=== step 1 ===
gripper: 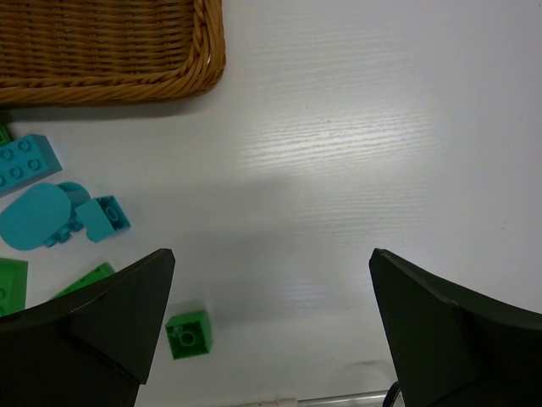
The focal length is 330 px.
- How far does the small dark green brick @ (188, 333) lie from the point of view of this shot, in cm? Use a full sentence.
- The small dark green brick @ (188, 333) appears at a camera distance of 28.2 cm.
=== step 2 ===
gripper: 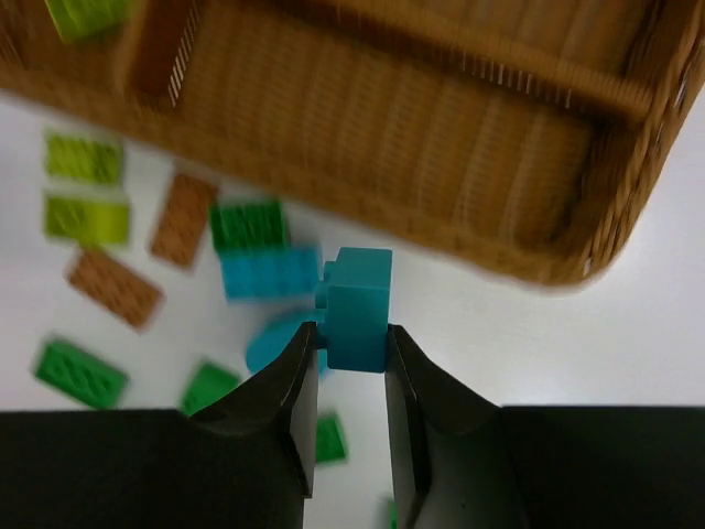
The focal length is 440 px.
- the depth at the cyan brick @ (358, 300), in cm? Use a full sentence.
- The range from the camera to the cyan brick @ (358, 300) is 12.8 cm.
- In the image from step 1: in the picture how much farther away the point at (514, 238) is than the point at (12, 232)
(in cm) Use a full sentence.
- Depth-wise, the point at (514, 238) exceeds the point at (12, 232) by 4.3 cm.
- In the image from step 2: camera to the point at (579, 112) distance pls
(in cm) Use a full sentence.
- From the lens, the point at (579, 112) is about 24.5 cm away.
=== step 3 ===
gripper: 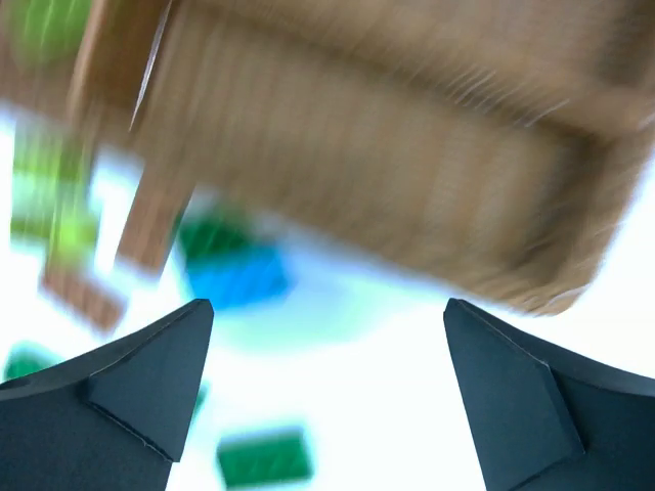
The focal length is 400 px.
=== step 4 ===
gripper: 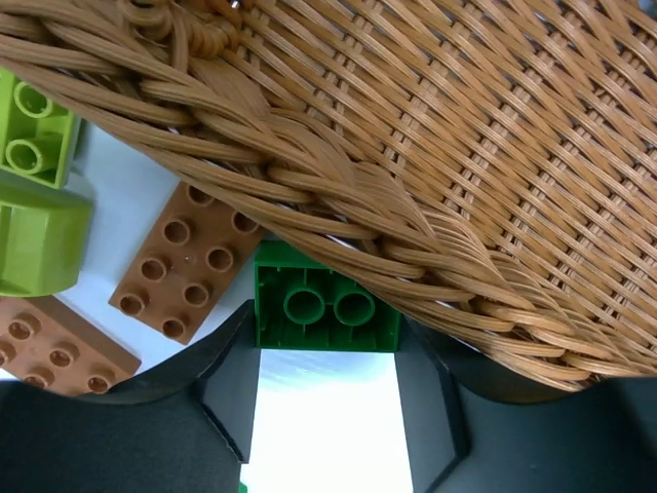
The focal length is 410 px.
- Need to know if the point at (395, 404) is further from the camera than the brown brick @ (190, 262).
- Yes.
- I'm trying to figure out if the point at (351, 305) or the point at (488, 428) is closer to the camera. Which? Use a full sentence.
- Of the point at (351, 305) and the point at (488, 428), the lower depth value goes to the point at (488, 428).
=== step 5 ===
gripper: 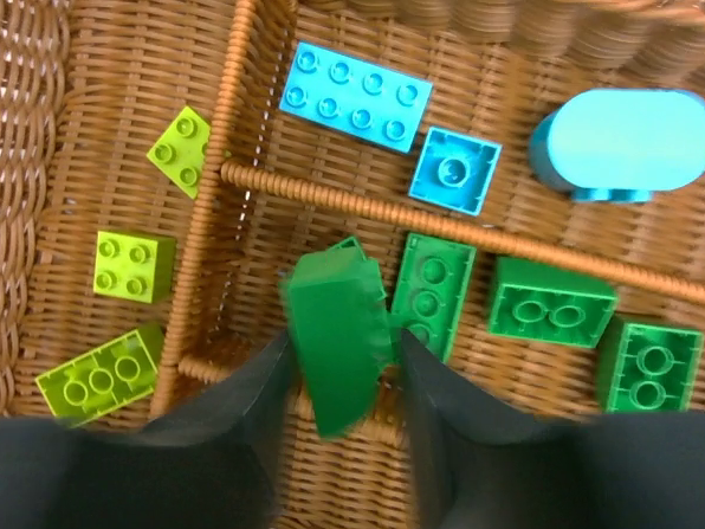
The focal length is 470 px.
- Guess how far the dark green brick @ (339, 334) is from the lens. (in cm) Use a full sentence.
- The camera is separated from the dark green brick @ (339, 334) by 13.0 cm.
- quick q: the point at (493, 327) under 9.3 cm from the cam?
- No.
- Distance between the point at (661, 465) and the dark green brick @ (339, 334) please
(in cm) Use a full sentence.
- The distance of the point at (661, 465) from the dark green brick @ (339, 334) is about 10.1 cm.
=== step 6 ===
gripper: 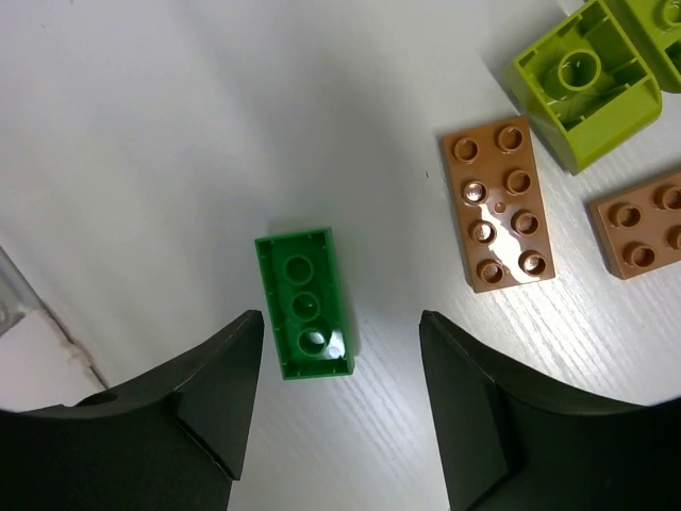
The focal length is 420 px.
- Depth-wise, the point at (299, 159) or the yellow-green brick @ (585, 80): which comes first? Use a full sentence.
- Of the two, the point at (299, 159) and the yellow-green brick @ (585, 80), the one nearest the camera is the yellow-green brick @ (585, 80).
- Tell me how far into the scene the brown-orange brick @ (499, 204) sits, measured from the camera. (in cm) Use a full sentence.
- The brown-orange brick @ (499, 204) appears at a camera distance of 15.9 cm.
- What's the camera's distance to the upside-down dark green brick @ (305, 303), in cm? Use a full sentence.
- The distance between the lens and the upside-down dark green brick @ (305, 303) is 17.9 cm.
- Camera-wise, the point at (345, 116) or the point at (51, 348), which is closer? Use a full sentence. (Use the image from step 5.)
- Comparing the point at (345, 116) with the point at (51, 348), the nearer to the camera is the point at (345, 116).
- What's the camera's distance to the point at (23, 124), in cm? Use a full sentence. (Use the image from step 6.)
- By my estimate, the point at (23, 124) is 19.3 cm from the camera.
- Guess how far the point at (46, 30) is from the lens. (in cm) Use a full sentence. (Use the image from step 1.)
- The distance between the lens and the point at (46, 30) is 26.7 cm.
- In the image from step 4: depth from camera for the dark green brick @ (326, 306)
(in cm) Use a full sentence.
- The dark green brick @ (326, 306) has a depth from the camera of 13.7 cm.
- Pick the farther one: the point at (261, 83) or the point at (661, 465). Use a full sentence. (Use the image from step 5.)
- Between the point at (261, 83) and the point at (661, 465), the one lying at greater depth is the point at (261, 83).
